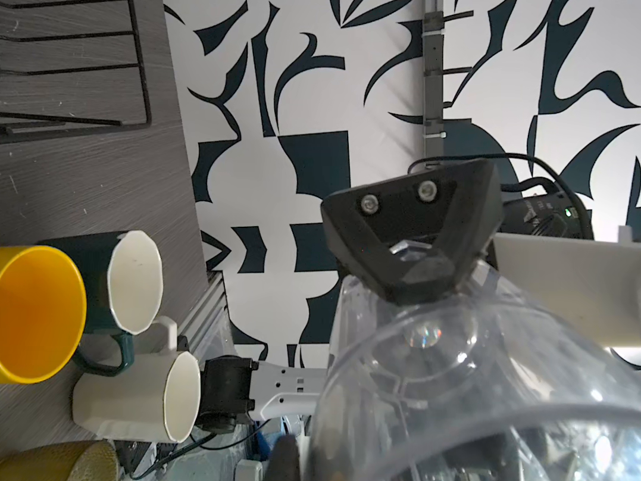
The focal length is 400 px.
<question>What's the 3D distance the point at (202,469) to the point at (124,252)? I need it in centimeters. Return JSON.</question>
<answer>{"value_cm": 53.6}</answer>
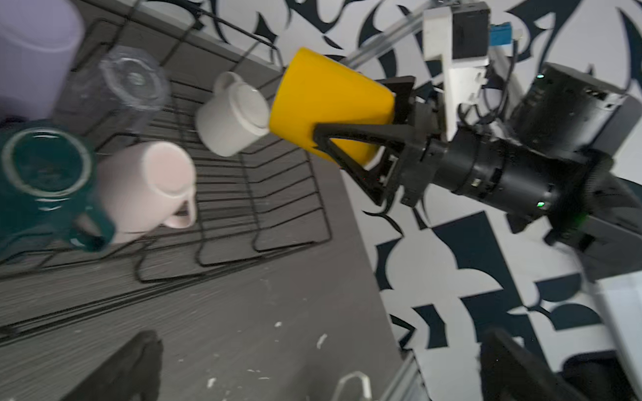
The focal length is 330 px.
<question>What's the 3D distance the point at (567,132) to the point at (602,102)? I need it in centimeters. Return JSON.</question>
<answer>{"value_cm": 2.7}</answer>
